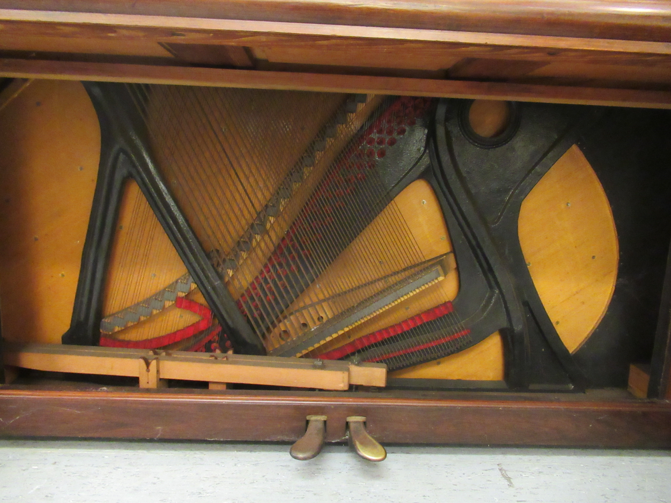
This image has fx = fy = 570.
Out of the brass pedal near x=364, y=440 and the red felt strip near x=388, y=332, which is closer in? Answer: the brass pedal
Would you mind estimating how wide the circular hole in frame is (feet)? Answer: 0.4 feet
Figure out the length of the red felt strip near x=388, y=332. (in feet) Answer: 1.0 feet
